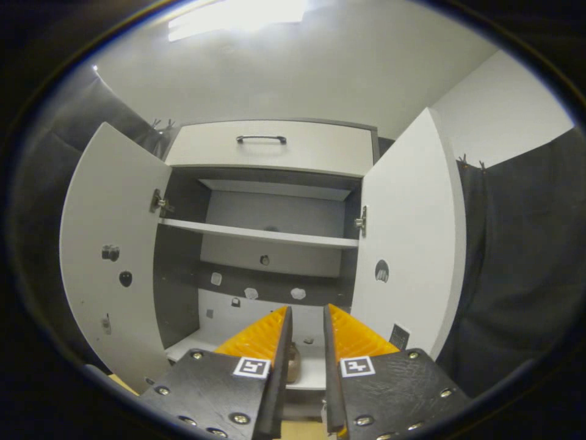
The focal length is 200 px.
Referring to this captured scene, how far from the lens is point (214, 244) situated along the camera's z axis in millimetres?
664

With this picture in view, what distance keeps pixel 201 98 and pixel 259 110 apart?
718 mm

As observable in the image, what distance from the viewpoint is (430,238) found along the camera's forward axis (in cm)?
15.0

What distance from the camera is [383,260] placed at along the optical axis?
0.251 metres

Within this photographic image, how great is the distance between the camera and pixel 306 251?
64.8 cm

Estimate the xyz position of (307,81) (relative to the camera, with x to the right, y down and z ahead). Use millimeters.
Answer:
(101, -1531, 1480)

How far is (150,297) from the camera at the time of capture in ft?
1.186

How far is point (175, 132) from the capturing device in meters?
0.441

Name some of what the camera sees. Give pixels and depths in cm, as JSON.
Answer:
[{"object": "dark handle", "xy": [281, 140], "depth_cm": 41.0}]

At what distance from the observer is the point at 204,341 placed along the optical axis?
0.518 m

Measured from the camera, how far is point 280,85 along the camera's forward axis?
1.546m

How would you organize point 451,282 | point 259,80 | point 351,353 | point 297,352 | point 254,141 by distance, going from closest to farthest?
point 351,353, point 451,282, point 254,141, point 297,352, point 259,80

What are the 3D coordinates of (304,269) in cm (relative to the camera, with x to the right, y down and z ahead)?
(3.6, 18.7, 63.3)

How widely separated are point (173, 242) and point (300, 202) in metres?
0.441

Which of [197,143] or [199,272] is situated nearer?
[197,143]

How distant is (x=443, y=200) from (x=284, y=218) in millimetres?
569

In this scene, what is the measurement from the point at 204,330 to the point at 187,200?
54.8cm

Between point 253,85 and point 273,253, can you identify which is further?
point 253,85
